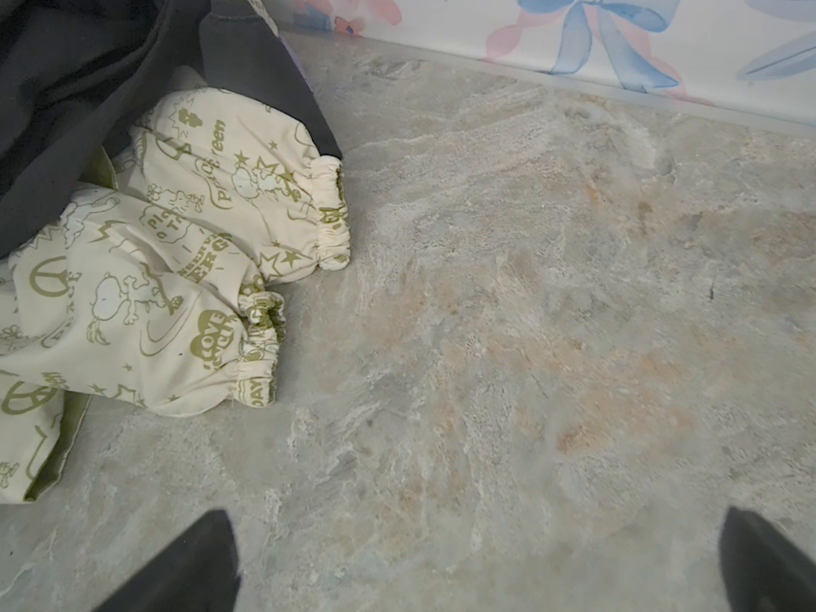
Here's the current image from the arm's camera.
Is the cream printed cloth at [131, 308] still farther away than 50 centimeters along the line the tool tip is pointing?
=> No.
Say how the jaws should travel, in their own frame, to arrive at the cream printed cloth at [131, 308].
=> 23.1 centimeters to the left; 10.3 centimeters down; 23.2 centimeters forward.
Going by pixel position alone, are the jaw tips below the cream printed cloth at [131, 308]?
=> Yes.
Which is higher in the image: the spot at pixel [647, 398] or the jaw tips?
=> The spot at pixel [647, 398].
